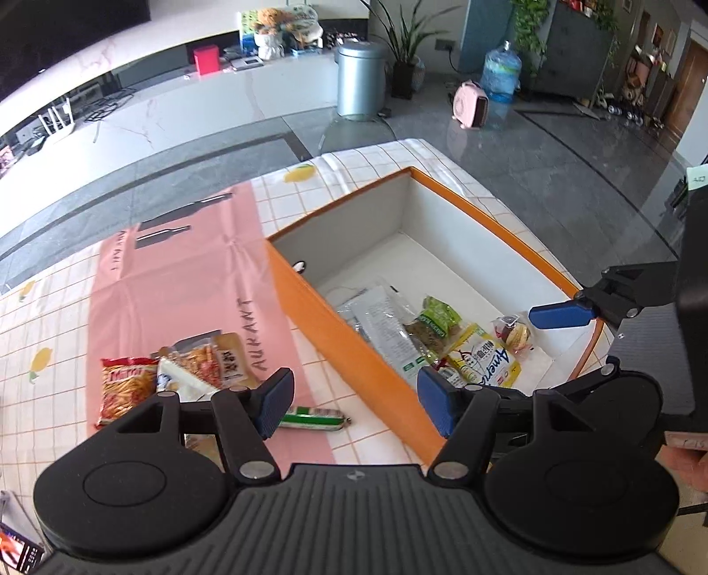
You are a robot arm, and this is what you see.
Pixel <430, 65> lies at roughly 71.8 in from the camera.
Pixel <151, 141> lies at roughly 48.7 in from the camera.
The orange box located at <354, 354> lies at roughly 10.5 in from the camera.
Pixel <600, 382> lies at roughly 4.5 in from the camera.
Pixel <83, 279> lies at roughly 15.3 in from the camera.
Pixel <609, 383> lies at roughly 4.2 in from the camera.
